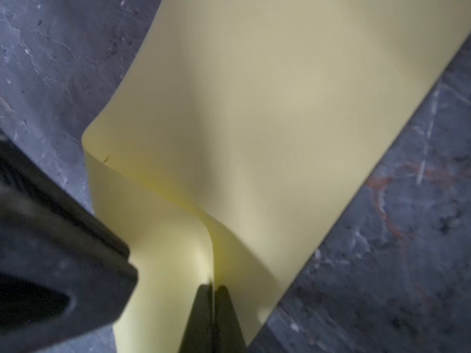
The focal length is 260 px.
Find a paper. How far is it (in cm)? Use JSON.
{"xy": [303, 41], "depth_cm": 8.8}
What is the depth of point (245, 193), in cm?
9.4
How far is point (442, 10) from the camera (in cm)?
7.7
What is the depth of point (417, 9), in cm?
7.9
